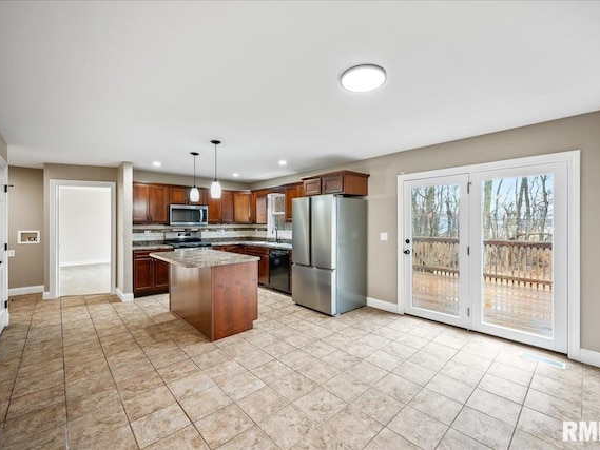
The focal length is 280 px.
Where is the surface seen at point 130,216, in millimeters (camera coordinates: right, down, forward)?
(-2973, -148, 5134)

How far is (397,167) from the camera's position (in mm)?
4186

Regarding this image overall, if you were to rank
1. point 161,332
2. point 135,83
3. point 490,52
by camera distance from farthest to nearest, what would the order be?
point 161,332 → point 135,83 → point 490,52

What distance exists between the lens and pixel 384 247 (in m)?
4.38

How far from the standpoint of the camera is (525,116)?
272 cm

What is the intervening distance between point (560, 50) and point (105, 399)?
400 centimetres

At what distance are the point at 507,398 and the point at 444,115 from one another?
252 centimetres

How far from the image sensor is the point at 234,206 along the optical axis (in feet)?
23.1

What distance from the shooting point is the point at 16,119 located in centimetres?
306

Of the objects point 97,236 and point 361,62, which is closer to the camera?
point 361,62

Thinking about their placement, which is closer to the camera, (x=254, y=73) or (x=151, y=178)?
(x=254, y=73)

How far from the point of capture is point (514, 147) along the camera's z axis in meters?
3.08

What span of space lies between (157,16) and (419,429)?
2913 mm

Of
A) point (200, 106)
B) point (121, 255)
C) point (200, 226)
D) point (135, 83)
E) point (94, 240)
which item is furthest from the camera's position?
point (94, 240)

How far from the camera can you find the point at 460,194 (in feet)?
11.6

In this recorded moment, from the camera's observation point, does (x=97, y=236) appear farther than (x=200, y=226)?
Yes

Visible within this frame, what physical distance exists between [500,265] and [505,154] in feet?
4.19

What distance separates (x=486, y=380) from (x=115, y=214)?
620 centimetres

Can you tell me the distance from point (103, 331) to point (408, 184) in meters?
4.49

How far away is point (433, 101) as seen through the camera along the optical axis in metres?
2.45

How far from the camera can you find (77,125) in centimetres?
323

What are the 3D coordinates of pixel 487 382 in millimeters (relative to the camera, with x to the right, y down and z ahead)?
(1620, 1354, 2389)

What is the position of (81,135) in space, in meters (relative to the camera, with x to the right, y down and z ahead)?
(-2.65, -1.09, 3.58)
